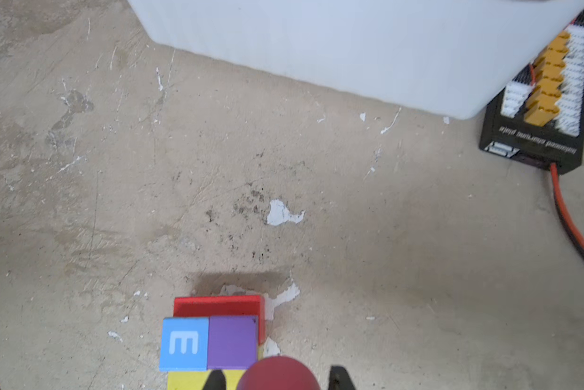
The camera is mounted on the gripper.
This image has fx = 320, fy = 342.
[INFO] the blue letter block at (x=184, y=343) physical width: 3.0 centimeters.
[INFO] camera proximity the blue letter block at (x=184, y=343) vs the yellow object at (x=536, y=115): The blue letter block.
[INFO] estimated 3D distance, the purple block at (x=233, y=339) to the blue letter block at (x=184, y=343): 3.1 centimeters.
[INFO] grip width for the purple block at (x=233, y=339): 3.0 centimeters.
